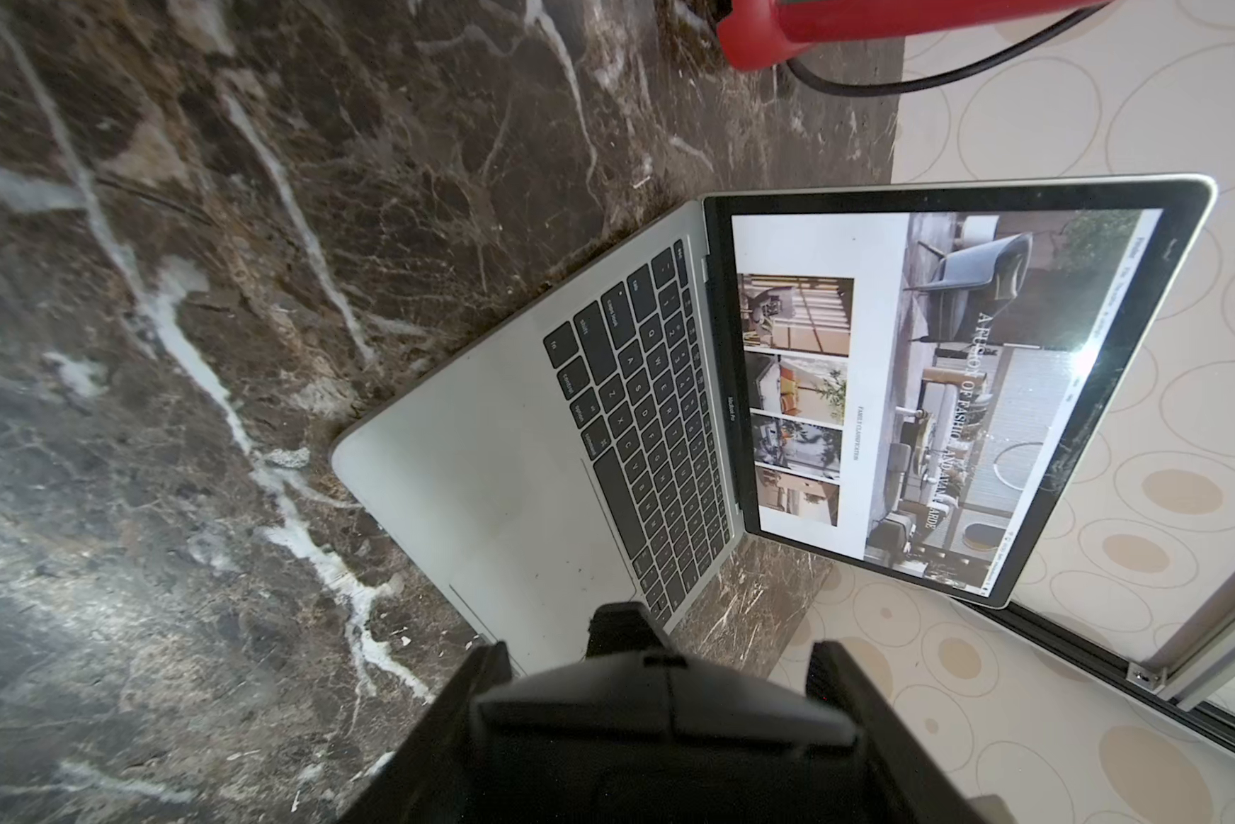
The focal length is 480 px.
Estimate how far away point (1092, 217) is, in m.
0.193
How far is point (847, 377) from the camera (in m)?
0.295
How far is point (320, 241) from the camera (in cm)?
15.2
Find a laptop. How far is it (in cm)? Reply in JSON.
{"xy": [830, 370], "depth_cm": 29.7}
